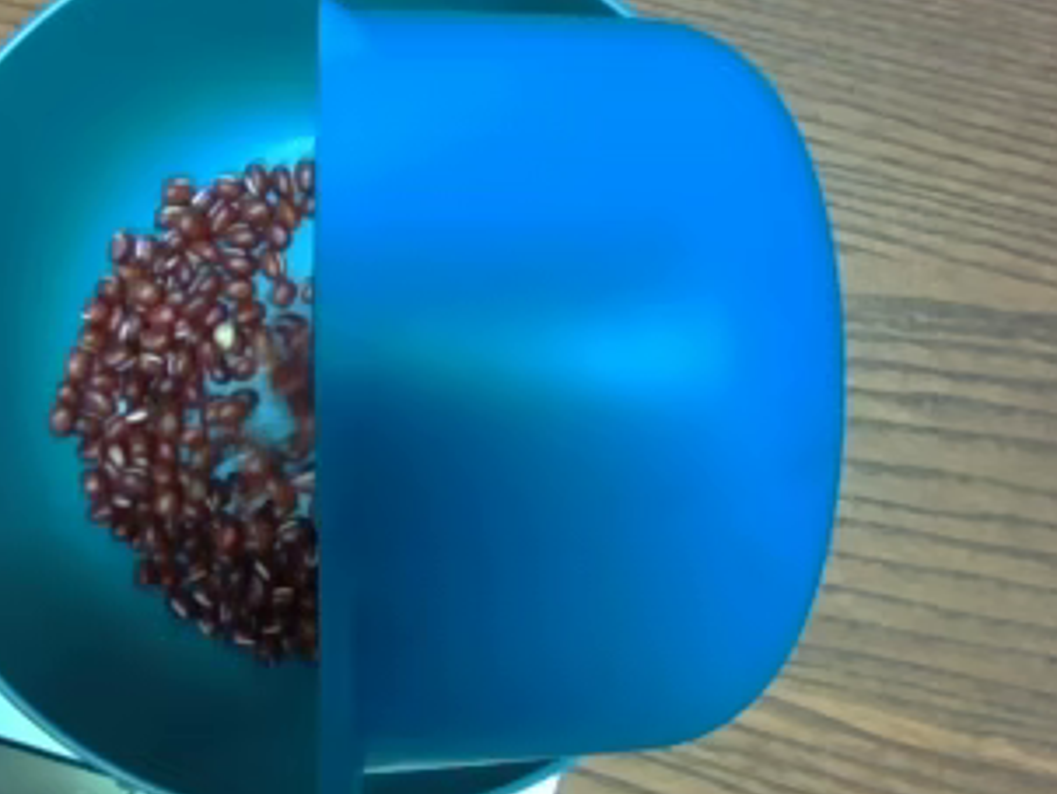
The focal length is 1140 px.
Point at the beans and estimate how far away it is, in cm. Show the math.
Location: (176, 383)
Opposite edges: (180, 177), (184, 621)
Apparent span = sqrt((184 - 180)^2 + (621 - 177)^2) = 444 px
Real span: about 10.0 cm
Depth = focal length * real span / apparent span = 1140 * 10.0 / 444 = 25.7 cm
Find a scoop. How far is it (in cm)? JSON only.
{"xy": [572, 383], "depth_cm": 8.8}
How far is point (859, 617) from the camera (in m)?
0.30
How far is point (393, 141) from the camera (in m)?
0.09
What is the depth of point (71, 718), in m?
0.21
